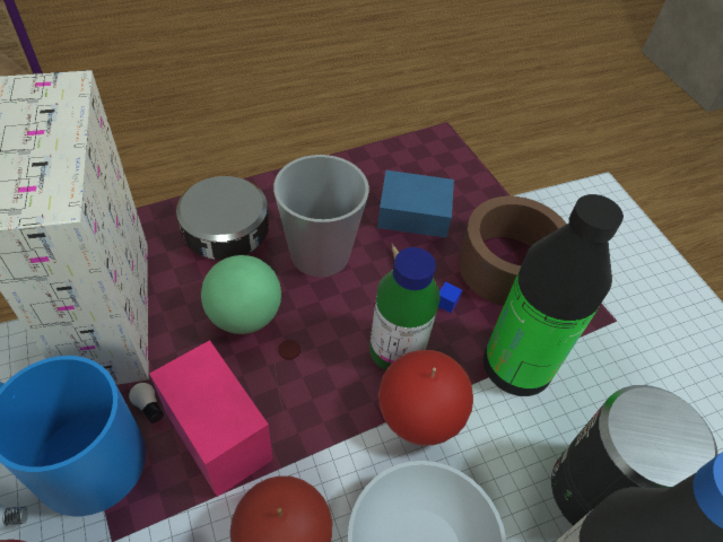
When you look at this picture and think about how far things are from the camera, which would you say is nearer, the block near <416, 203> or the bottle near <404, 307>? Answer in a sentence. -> The bottle is in front.
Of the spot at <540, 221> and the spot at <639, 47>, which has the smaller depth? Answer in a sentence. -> The spot at <540, 221> is nearer.
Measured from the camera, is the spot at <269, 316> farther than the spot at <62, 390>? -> Yes
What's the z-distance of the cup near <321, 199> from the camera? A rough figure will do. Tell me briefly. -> Somewhere near 0.59 m.
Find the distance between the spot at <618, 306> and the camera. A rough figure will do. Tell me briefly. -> Estimated at 0.59 m.
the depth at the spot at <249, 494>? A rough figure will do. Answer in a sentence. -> Its depth is about 0.41 m.
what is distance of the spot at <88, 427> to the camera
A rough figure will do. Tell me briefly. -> 0.48 m.
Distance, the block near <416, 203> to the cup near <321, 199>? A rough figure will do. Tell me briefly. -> approx 0.09 m
